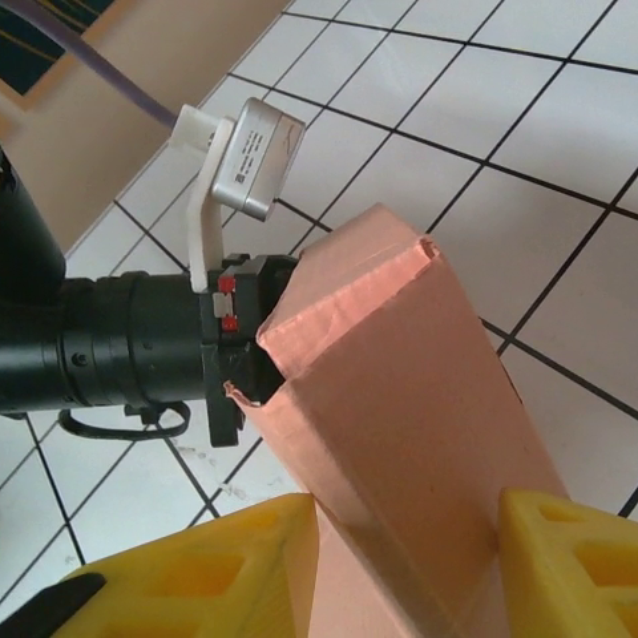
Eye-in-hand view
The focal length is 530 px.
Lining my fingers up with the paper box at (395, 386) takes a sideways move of 0.2 centimeters left.
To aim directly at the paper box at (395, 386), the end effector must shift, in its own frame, up.
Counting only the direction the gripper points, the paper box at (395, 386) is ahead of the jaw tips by 0.6 centimeters.
